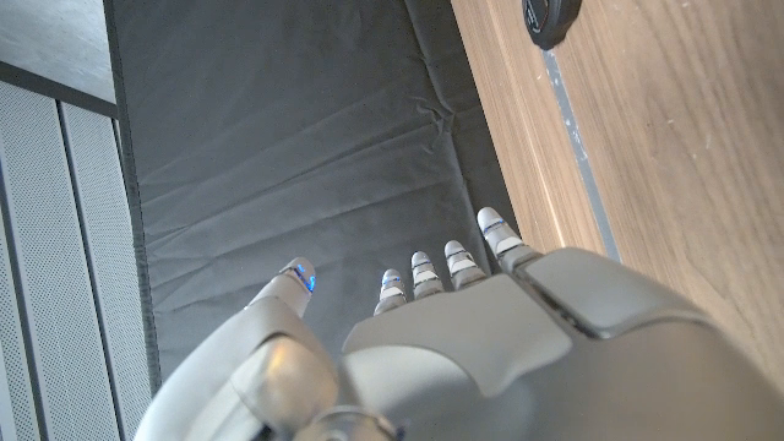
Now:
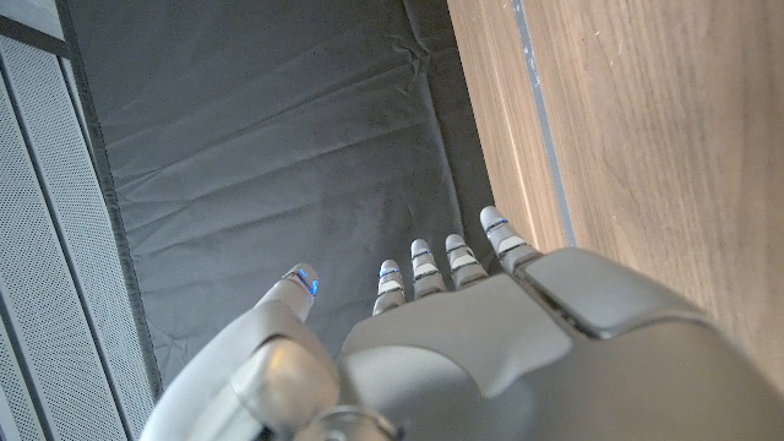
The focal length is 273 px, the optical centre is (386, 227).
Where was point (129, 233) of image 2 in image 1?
[154, 289]
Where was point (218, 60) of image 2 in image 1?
[250, 124]
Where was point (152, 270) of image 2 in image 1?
[172, 327]
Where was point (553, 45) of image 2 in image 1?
[603, 120]
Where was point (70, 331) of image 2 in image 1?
[90, 380]
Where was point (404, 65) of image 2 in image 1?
[428, 125]
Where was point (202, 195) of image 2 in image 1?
[226, 252]
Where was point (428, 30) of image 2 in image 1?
[451, 91]
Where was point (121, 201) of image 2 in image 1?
[150, 257]
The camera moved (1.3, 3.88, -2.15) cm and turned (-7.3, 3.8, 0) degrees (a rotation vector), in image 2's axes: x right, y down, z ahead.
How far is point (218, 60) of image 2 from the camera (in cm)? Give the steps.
Match in image 1: (250, 124)
Lens distortion: small, but non-square pixels can throw off triangulation
Depth by eye ~ 57.4 cm
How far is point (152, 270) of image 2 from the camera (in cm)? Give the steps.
Match in image 1: (172, 327)
Lens distortion: small, but non-square pixels can throw off triangulation
Depth by eye ~ 62.1 cm
